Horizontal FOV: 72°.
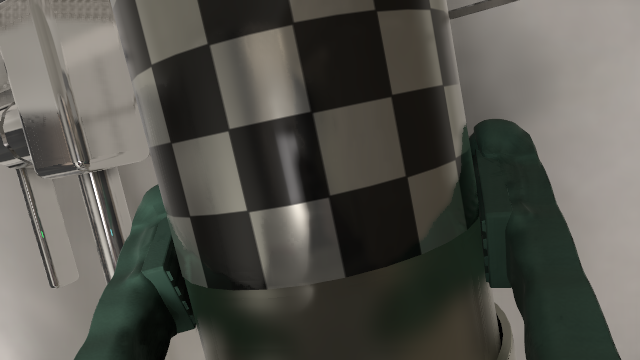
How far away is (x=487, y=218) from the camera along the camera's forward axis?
9.3 cm

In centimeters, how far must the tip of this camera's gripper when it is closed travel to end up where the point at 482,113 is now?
11.4

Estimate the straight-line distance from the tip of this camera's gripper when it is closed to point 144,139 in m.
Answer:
0.13

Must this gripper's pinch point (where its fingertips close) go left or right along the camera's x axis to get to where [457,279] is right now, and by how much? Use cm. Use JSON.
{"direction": "right", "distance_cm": 2.6}

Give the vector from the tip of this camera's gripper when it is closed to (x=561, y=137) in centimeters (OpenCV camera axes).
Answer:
(10.6, -2.4, 6.3)

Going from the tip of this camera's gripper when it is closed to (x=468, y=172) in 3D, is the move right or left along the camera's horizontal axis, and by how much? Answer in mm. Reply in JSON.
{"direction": "right", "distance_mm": 31}

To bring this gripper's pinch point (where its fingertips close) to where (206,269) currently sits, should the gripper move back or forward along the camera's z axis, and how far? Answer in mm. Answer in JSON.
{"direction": "back", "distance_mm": 43}

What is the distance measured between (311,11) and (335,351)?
0.208 feet

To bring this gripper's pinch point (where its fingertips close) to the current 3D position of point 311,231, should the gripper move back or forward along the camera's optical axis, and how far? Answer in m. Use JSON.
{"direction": "back", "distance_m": 0.053}

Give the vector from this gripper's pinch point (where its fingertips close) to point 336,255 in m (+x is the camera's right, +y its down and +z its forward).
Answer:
(0.000, 0.010, -0.053)

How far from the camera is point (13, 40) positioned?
0.662 ft

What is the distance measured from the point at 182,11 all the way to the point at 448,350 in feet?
0.28

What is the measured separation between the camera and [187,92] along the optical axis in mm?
84

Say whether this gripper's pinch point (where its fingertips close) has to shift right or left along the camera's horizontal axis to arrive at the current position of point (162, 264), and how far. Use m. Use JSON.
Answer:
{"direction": "left", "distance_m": 0.040}

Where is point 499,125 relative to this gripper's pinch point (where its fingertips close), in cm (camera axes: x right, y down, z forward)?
(4.4, -1.9, -2.1)

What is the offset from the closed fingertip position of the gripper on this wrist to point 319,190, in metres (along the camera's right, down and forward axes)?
(-0.003, -0.003, -0.055)

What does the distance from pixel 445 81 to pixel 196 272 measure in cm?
6.7

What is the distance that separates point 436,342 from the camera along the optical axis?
0.09 metres

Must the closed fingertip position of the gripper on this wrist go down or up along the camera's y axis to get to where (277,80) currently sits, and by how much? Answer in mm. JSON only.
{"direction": "up", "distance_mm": 22}

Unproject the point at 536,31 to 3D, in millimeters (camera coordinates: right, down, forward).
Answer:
(95, -65, 195)
